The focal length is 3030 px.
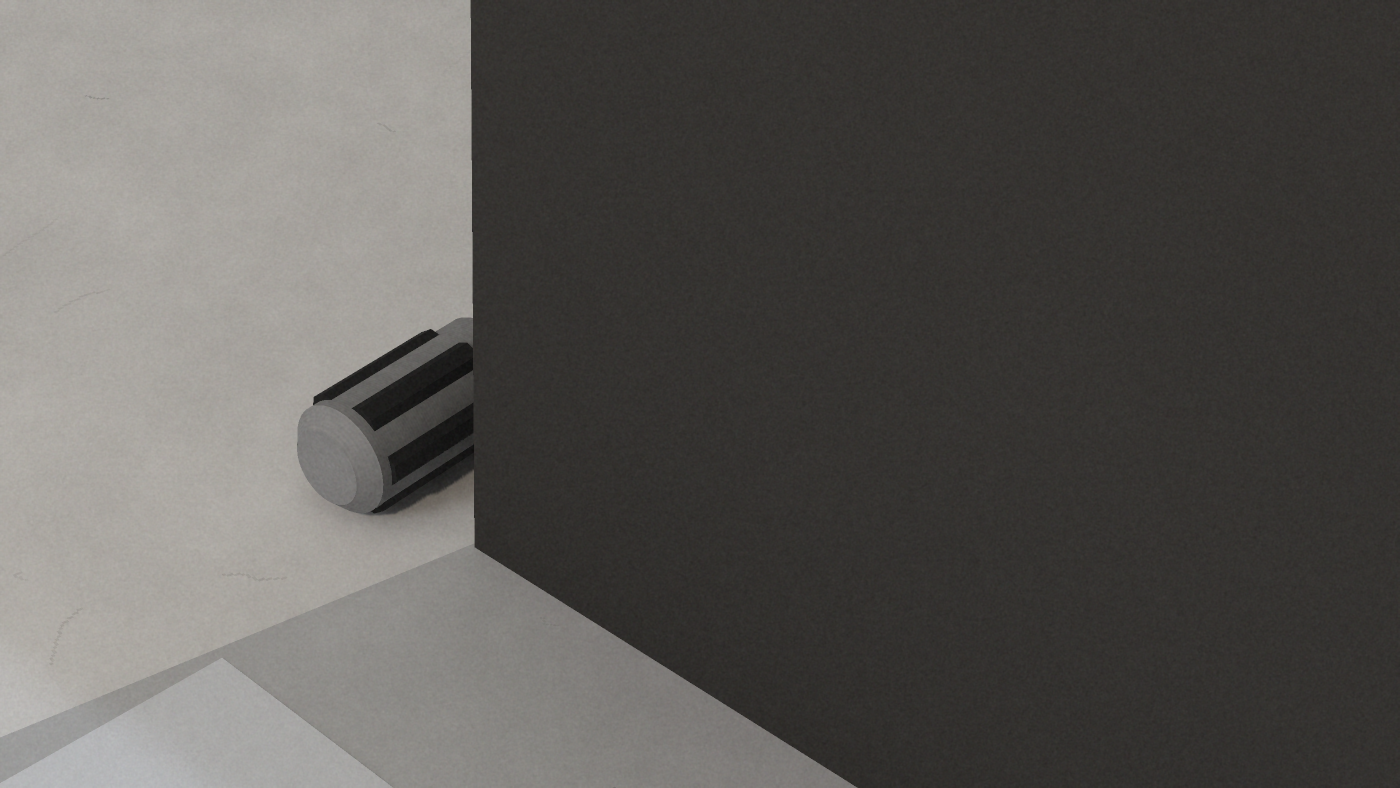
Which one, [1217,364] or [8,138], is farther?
[8,138]

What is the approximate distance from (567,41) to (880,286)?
59 millimetres

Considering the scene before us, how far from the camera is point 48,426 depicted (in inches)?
20.15

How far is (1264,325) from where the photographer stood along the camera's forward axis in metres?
0.353

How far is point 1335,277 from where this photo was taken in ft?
1.126

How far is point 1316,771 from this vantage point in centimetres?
37.8

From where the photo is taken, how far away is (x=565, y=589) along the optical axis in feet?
1.552

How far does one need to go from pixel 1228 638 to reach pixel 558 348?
117 millimetres

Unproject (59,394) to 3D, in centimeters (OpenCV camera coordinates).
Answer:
(-11.0, 0.0, 51.9)

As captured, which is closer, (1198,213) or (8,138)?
(1198,213)

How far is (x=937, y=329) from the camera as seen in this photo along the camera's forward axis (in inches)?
15.40

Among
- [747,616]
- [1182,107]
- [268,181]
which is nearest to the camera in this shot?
[1182,107]

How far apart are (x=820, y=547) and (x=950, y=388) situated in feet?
0.137

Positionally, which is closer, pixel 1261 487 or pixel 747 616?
pixel 1261 487

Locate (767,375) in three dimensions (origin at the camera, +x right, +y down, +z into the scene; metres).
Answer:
(0.009, -0.003, 0.418)

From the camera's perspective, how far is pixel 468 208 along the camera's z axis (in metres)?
0.572

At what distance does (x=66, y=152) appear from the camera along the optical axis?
58.3cm

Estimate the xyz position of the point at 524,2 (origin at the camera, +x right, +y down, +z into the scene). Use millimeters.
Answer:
(-24, -54, 420)

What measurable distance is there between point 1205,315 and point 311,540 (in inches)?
7.17

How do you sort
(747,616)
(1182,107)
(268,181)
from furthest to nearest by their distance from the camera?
(268,181)
(747,616)
(1182,107)

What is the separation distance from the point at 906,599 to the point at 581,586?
0.070 m

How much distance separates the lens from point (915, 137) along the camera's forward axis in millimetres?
379

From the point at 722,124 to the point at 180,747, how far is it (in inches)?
4.93
